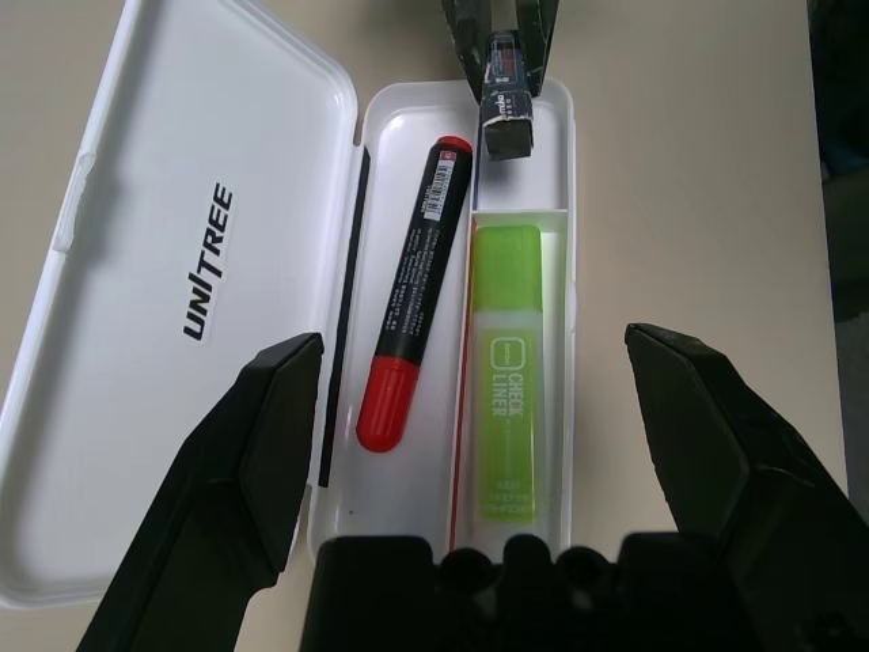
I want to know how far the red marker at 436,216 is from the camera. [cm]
20.6
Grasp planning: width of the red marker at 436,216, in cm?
1.7
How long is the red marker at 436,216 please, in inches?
5.0
